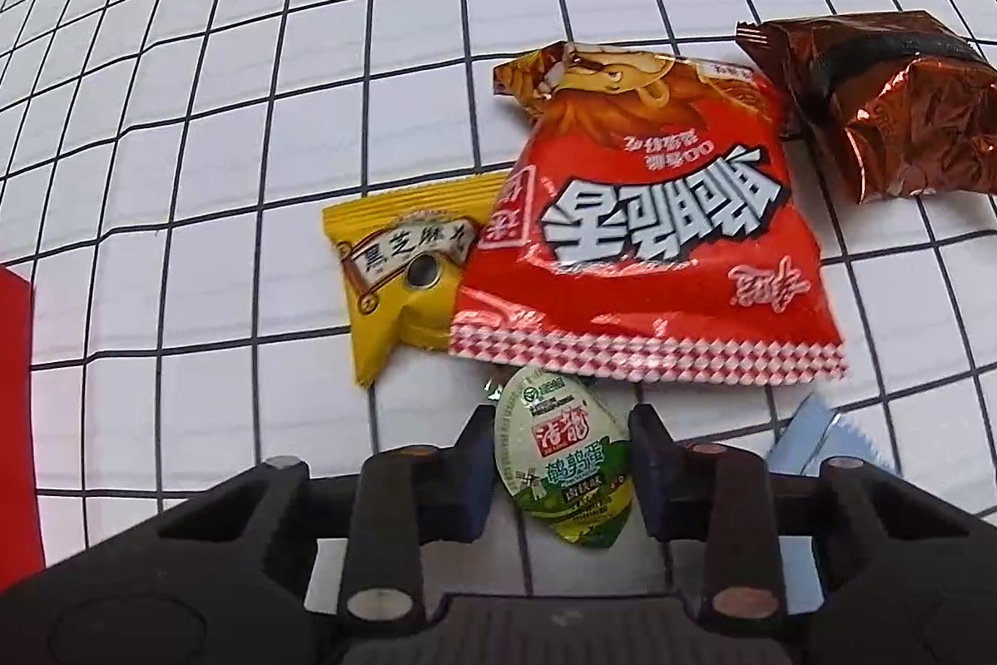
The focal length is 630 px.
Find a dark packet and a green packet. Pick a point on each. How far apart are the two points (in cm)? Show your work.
Dark packet: at (900, 102), depth ≈ 15.4 cm
Green packet: at (562, 452), depth ≈ 13.4 cm
Offset across the image ≈ 13.0 cm
Depth offset = 15.4 - 13.4 = 2.0 cm
Straight-line distance = √(offset across the image² + depth offset²) = √(13.0² + 2.0²) = 13.2 cm
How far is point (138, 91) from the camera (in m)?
0.209
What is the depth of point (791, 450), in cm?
15.8
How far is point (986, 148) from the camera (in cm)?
15.8
